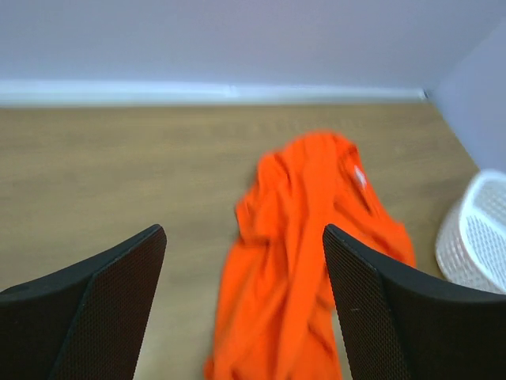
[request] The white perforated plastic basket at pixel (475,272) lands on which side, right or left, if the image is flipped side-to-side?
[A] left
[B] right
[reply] [A]
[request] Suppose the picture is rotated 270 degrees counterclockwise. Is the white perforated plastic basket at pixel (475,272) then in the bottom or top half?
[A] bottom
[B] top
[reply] [A]
